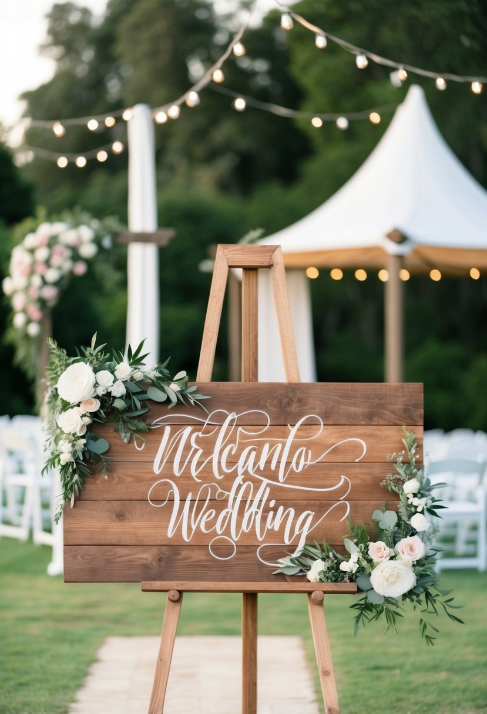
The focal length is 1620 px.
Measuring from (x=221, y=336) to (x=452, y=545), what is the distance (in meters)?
14.9

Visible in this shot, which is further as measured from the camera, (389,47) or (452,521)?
(389,47)

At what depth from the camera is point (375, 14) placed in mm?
24159

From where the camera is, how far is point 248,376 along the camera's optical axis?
5124mm

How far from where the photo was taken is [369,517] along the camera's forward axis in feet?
16.0

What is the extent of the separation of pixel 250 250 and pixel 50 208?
24563mm

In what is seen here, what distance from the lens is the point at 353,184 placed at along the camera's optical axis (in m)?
14.5

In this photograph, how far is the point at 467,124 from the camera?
2491 cm

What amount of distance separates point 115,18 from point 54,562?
25.8 metres

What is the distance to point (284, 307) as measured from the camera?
5.17 meters

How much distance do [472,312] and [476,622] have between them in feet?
72.5

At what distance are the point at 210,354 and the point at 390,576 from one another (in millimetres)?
951

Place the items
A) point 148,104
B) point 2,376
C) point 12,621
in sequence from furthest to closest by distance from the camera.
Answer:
point 148,104, point 2,376, point 12,621

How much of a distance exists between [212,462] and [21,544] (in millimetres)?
7760

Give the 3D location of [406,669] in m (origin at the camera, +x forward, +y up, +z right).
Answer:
(6.81, -1.31, 0.69)

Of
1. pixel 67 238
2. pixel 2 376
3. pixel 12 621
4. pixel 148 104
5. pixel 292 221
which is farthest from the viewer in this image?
pixel 148 104

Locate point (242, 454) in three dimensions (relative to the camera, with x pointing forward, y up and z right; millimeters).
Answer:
(4884, -295, -4)

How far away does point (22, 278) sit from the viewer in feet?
39.8

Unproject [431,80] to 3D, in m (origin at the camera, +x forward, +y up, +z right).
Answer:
(23.49, 4.01, 2.73)

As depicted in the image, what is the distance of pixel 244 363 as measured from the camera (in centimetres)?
515

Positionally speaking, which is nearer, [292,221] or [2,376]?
[2,376]

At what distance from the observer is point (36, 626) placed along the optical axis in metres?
8.09

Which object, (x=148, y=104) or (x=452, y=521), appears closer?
(x=452, y=521)
